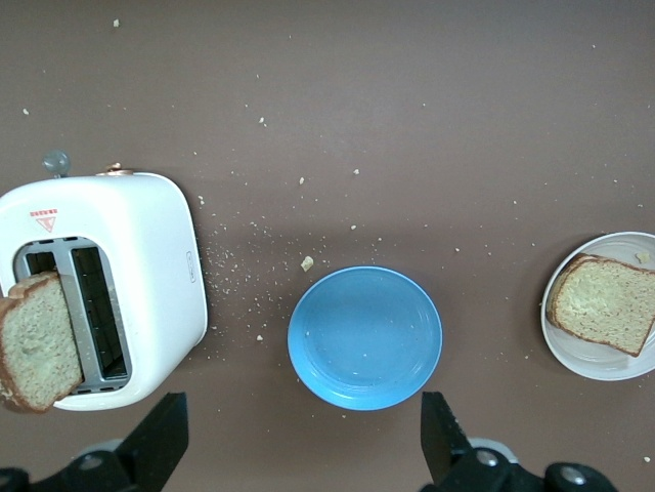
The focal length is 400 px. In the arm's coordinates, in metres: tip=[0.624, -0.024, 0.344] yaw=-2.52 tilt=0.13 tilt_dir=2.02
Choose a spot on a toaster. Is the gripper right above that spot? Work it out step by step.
Toaster: at (113, 230)
Where the gripper would land: (328, 239)
Error right in the image ~ -0.184 m
Error up in the image ~ 0.044 m
Image right, in the arm's axes = (cos(yaw), sin(yaw)) = (cos(-2.52), sin(-2.52)) = (-0.813, -0.582)
Image up, in the arm's axes = (-sin(yaw), cos(yaw)) = (0.582, -0.813)
Move = error right * image right + error up * image up = -0.184 * (-0.813, -0.582) + 0.044 * (0.582, -0.813) = (0.175, 0.071) m
Goal = tip + move = (0.624, -0.024) + (0.175, 0.071) = (0.799, 0.047) m
Distance to move = sqrt(0.175**2 + 0.071**2) = 0.189 m
Lined up (within 0.02 m)? 0.189 >= 0.02, so no
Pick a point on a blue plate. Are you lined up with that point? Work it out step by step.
Blue plate: at (364, 328)
Where the gripper would land: (328, 239)
Error right in the image ~ 0.045 m
Error up in the image ~ -0.119 m
Image right, in the arm's axes = (cos(yaw), sin(yaw)) = (cos(-2.52), sin(-2.52)) = (-0.813, -0.582)
Image up, in the arm's axes = (-sin(yaw), cos(yaw)) = (0.582, -0.813)
Move = error right * image right + error up * image up = 0.045 * (-0.813, -0.582) + (-0.119) * (0.582, -0.813) = (-0.106, 0.071) m
Goal = tip + move = (0.624, -0.024) + (-0.106, 0.071) = (0.518, 0.047) m
Distance to move = sqrt((-0.106)**2 + 0.071**2) = 0.128 m
Lined up (within 0.02 m)? 0.128 >= 0.02, so no
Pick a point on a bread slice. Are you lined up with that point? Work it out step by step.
Bread slice: at (39, 361)
Where the gripper would land: (328, 239)
Error right in the image ~ -0.240 m
Error up in the image ~ -0.060 m
Image right, in the arm's axes = (cos(yaw), sin(yaw)) = (cos(-2.52), sin(-2.52)) = (-0.813, -0.582)
Image up, in the arm's axes = (-sin(yaw), cos(yaw)) = (0.582, -0.813)
Move = error right * image right + error up * image up = -0.240 * (-0.813, -0.582) + (-0.060) * (0.582, -0.813) = (0.160, 0.188) m
Goal = tip + move = (0.624, -0.024) + (0.160, 0.188) = (0.784, 0.164) m
Distance to move = sqrt(0.160**2 + 0.188**2) = 0.247 m
Lined up (within 0.02 m)? 0.247 >= 0.02, so no
